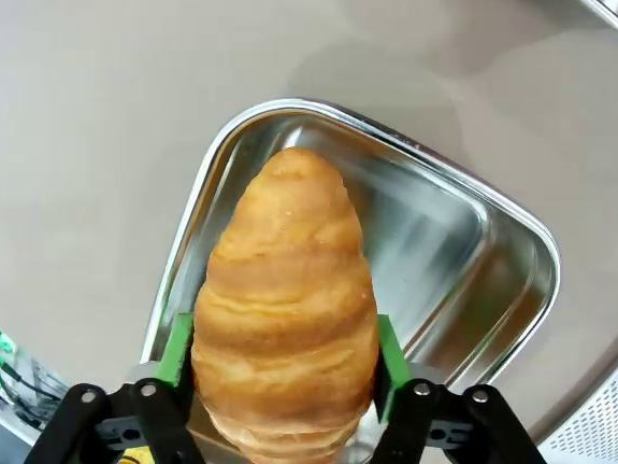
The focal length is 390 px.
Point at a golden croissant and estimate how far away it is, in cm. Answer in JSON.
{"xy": [287, 342], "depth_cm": 10.1}
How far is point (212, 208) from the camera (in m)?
0.177
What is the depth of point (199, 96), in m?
0.162
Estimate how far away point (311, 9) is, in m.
0.141
